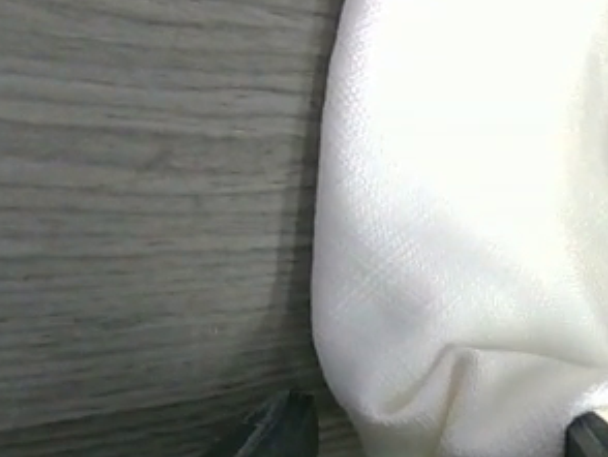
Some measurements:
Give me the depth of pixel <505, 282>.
16.6 centimeters
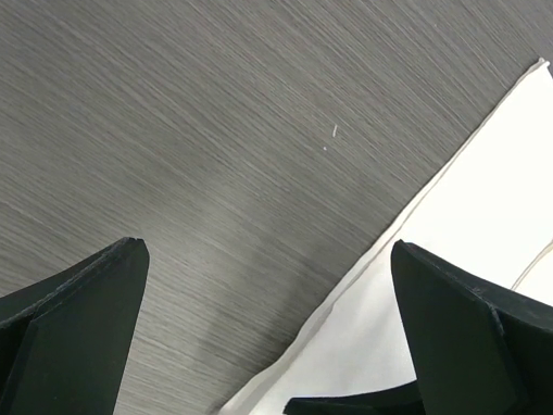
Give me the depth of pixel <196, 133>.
31.1 centimeters
